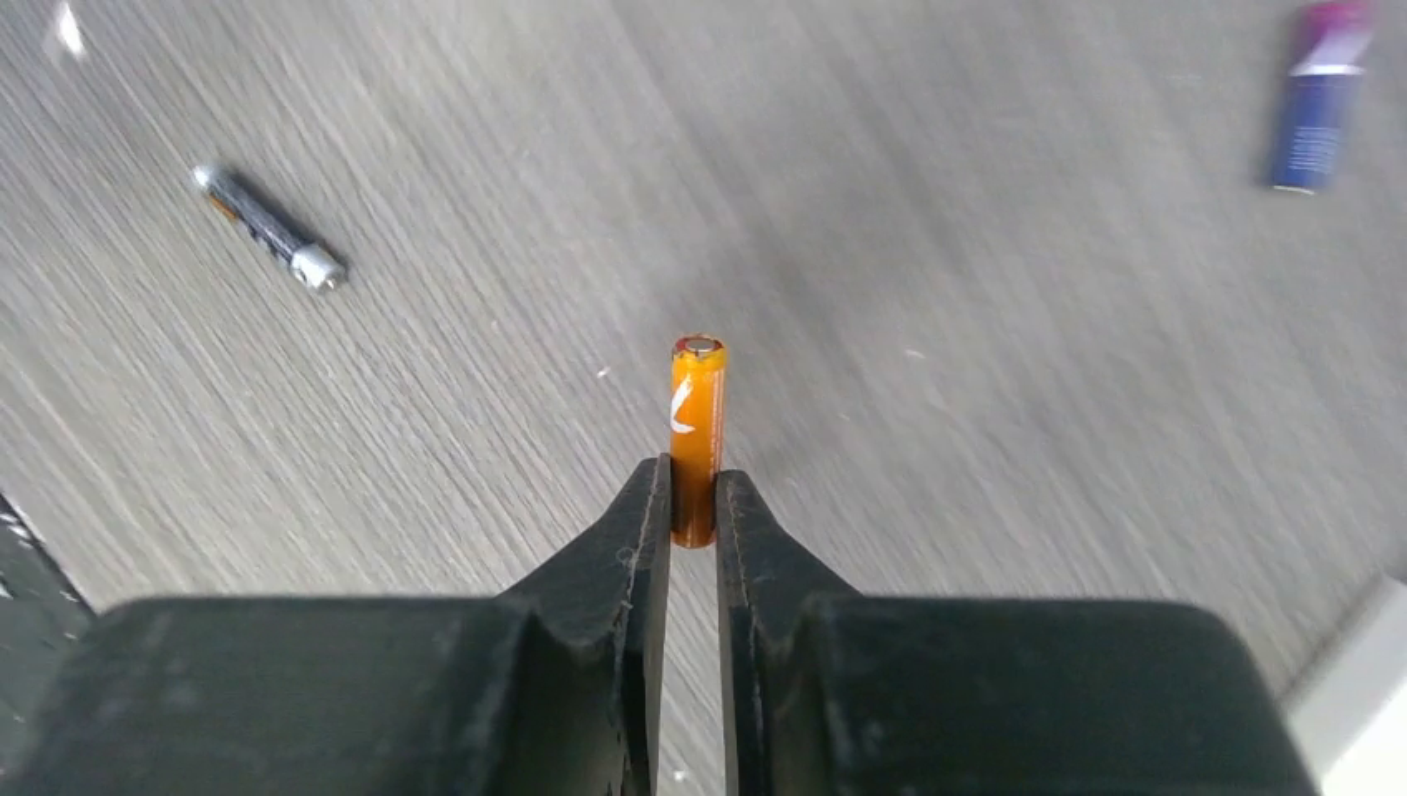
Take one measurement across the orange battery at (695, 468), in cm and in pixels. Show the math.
Physical span ≈ 4.2 cm
Edge pixels: (693, 548), (700, 334)
Span in the image = √((700 - 693)² + (548 - 334)²) = 214 px
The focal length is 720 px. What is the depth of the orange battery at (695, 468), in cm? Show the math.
Depth = focal length × physical span / span in the image = 720 × 4.2 / 214 = 14.1 cm
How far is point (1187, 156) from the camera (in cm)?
18.5
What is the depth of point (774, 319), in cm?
19.5
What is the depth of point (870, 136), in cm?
18.6
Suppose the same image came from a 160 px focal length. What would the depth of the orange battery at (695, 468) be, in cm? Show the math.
Depth = focal length × physical span / span in the image = 160 × 4.2 / 214 = 3.1 cm
